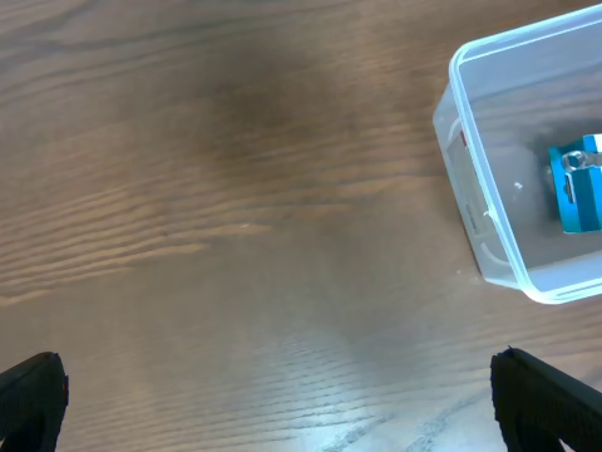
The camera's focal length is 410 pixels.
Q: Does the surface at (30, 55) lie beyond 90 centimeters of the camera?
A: nope
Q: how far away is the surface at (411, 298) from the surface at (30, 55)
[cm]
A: I'd say 45.0 centimeters.
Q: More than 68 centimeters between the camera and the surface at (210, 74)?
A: nope
